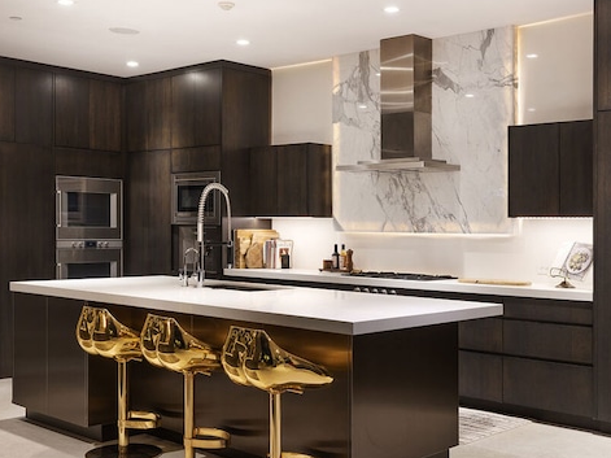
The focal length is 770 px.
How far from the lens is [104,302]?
4575 millimetres

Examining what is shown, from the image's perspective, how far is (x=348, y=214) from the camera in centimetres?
667

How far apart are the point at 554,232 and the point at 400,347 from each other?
2.39 metres

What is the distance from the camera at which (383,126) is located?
6.04 meters

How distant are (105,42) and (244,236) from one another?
6.60 feet

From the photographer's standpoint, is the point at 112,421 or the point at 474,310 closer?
the point at 474,310

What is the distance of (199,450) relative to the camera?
4.37 meters

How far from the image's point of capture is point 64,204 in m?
7.15

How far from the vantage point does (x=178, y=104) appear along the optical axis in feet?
23.8

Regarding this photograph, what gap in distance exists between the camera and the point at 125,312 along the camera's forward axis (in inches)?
181

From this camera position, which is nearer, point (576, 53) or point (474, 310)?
point (474, 310)

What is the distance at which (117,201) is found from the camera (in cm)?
764

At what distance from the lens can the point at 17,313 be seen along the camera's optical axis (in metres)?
5.10

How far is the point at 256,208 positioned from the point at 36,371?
8.78ft

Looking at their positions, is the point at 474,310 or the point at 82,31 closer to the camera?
the point at 474,310

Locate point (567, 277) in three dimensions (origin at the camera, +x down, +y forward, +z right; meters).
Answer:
(0.33, 5.20, 1.80)

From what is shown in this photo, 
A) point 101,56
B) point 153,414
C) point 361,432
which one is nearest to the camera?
point 361,432

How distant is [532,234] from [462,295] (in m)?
0.76

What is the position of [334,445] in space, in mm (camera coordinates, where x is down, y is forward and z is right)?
(971, 3437, 128)

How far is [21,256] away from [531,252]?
4334 millimetres

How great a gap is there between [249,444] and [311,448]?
55cm

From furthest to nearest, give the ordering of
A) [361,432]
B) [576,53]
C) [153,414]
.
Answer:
[576,53] > [153,414] > [361,432]

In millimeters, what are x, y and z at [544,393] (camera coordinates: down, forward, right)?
(1071, 4916, 1550)
